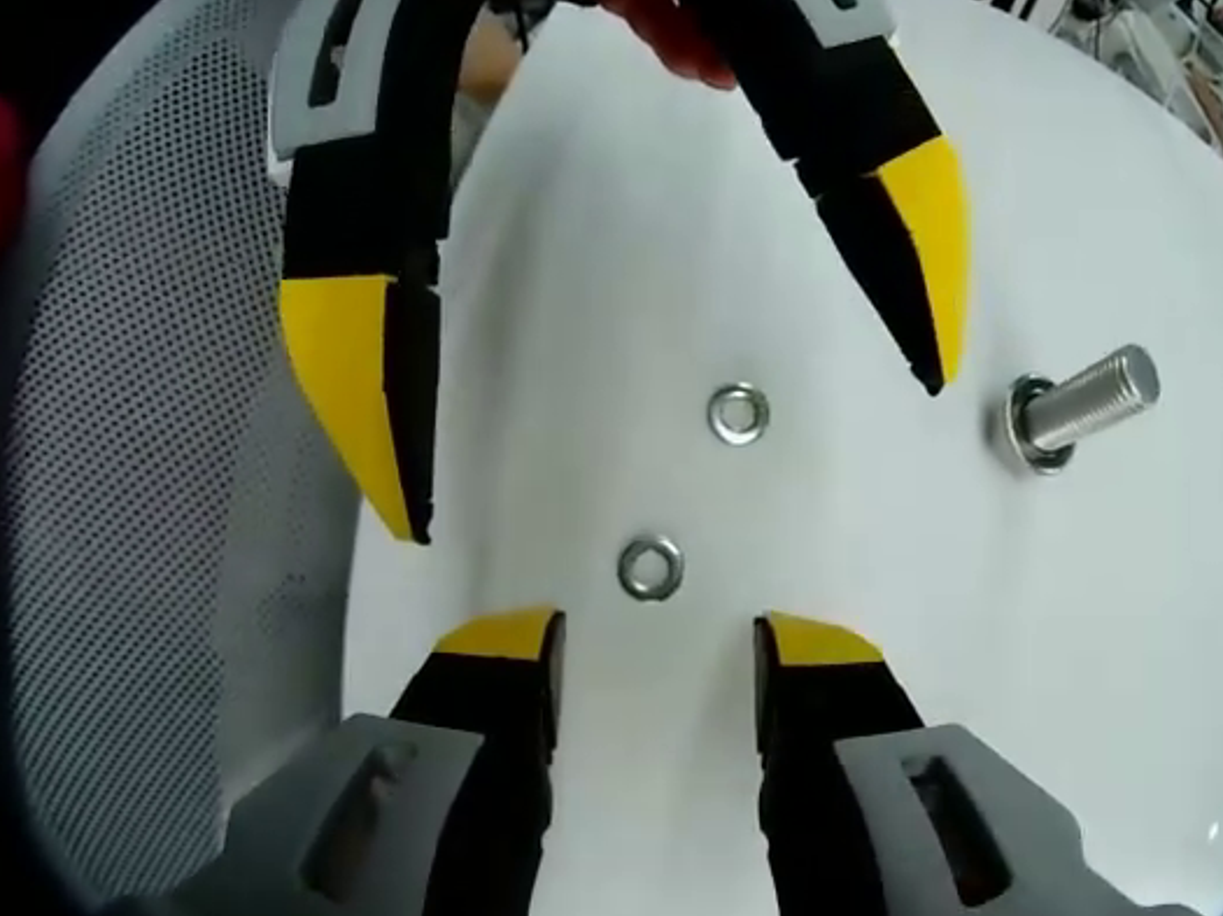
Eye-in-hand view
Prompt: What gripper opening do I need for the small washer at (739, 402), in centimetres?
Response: About 1.9 centimetres.

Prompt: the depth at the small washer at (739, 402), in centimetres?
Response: Maybe 15.4 centimetres.

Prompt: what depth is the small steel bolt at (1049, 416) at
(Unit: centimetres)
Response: It's 11.6 centimetres away.

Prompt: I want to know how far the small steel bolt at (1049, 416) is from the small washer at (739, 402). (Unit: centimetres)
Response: approx 10.4 centimetres

